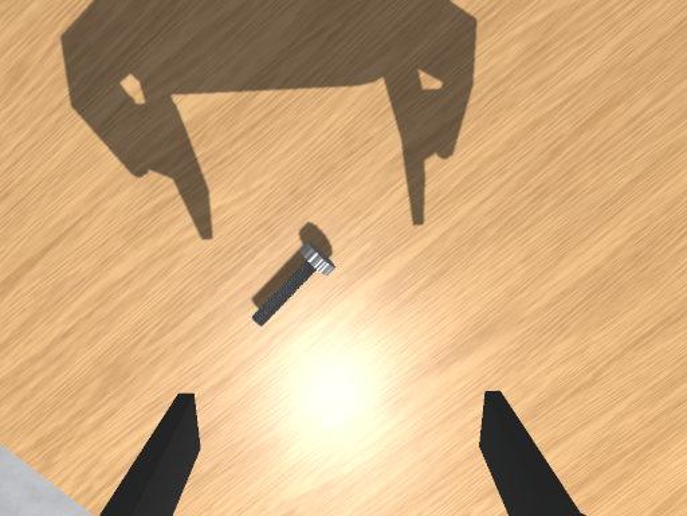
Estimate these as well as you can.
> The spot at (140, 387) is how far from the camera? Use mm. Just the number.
246
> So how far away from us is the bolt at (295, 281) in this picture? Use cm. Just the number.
22.6
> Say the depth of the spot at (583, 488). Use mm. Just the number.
290
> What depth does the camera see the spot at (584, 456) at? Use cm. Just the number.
28.4
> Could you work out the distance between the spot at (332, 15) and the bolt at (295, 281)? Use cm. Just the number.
12.8
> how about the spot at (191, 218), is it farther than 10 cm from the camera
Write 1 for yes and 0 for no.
1
